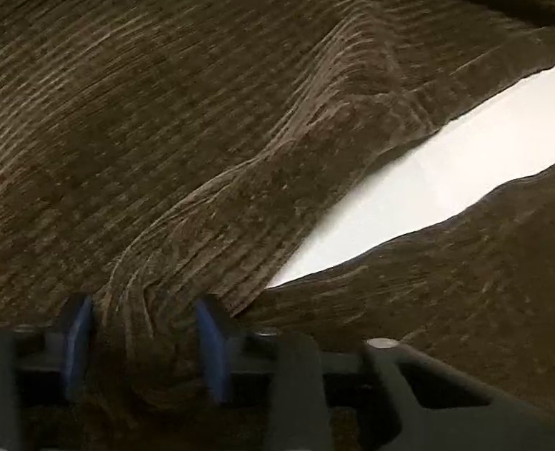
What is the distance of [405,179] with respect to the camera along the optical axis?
192mm

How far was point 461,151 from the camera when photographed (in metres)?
0.202

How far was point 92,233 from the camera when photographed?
0.508ft

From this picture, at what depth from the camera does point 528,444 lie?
0.225ft

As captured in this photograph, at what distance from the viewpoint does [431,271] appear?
0.591ft

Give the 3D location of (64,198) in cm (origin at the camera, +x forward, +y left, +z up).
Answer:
(15.4, 6.5, 0.8)

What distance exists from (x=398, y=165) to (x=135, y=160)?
0.308ft

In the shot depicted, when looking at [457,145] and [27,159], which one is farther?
[457,145]

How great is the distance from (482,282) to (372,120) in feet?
0.229

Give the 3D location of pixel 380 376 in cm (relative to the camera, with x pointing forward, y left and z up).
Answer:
(9.2, -1.9, -2.7)

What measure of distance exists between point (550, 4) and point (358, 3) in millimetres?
110

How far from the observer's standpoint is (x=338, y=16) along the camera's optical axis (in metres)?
0.197

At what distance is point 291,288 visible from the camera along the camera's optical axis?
0.169 metres

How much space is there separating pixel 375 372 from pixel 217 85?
0.118m

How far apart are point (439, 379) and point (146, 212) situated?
0.103 metres

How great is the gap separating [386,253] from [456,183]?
0.146 feet

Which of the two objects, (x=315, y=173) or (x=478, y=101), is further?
(x=478, y=101)

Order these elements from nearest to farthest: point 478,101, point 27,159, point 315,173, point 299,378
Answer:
point 299,378 < point 27,159 < point 315,173 < point 478,101

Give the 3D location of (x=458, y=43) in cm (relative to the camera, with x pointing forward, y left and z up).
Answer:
(21.2, -8.1, 7.5)

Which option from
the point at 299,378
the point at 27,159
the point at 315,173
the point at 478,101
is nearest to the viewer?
the point at 299,378

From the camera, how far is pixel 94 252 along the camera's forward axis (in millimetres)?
153

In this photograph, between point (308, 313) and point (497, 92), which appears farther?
point (497, 92)

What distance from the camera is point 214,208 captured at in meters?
0.162
